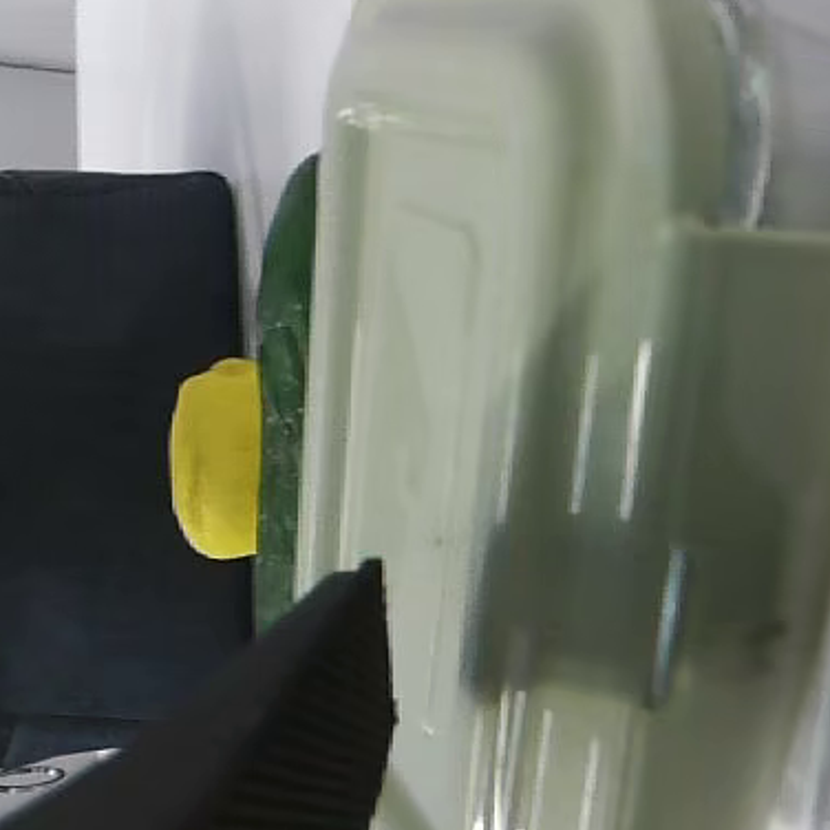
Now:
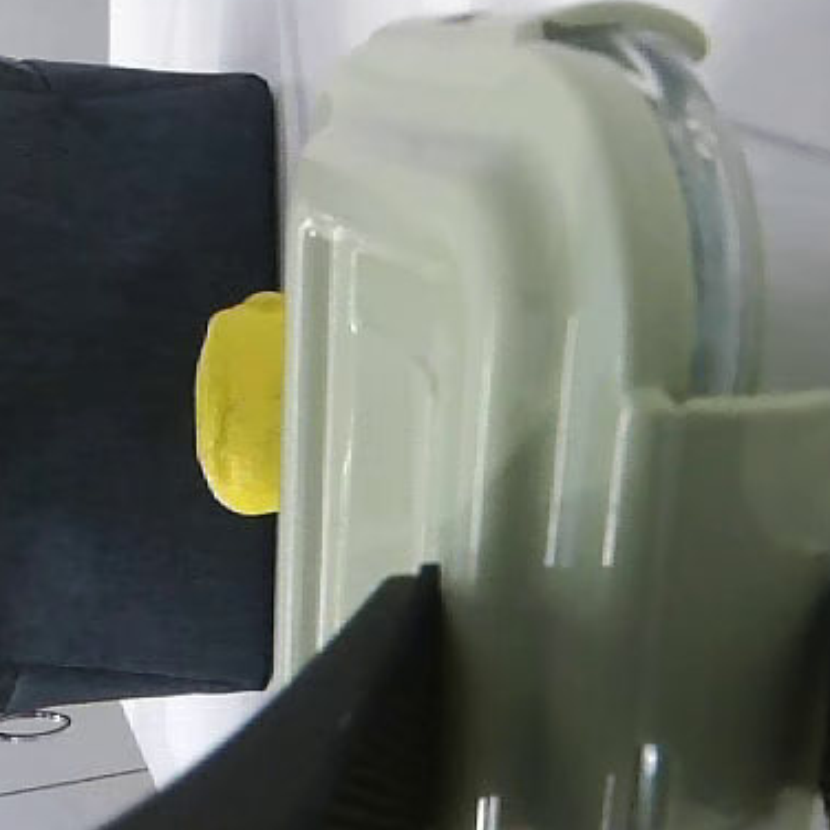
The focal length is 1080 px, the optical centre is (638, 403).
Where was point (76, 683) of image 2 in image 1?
[69, 732]
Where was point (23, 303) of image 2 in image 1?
[11, 383]
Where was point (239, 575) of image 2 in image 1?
[216, 623]
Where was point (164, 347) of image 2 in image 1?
[139, 416]
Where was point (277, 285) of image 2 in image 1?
[240, 357]
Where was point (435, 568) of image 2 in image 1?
moved
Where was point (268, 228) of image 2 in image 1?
[230, 306]
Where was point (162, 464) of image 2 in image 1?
[141, 522]
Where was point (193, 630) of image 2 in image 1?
[175, 676]
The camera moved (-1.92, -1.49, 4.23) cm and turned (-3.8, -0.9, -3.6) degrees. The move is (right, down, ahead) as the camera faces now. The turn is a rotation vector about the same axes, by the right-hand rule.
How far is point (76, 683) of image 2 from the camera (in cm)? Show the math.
In image 1: (69, 732)
Lens distortion: small
Without the rotation = (69, 732) rotated by (3.8, 0.9, 3.6) degrees = (83, 618)
Disparity in y = 618 - 683 = -65 px
Pixels from centre = 618 - 403 = 215 px
Depth = (focal length × move down - pixels from centre × move ahead) / disparity = (1080 × (-1.49) - 215 × 4.23) / (-65) = (-1609.2 - 909.45) / (-65) = -2518.65 / (-65) = 38.7 cm
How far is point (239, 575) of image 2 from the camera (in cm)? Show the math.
In image 1: (216, 623)
Lens distortion: small
Without the rotation = (216, 623) rotated by (3.8, 0.9, 3.6) degrees = (229, 522)
Disparity in y = 522 - 575 = -53 px
Pixels from centre = 522 - 403 = 119 px
Depth = (focal length × move down - pixels from centre × move ahead) / disparity = (1080 × (-1.49) - 119 × 4.23) / (-53) = (-1609.2 - 503.37) / (-53) = -2112.57 / (-53) = 39.9 cm
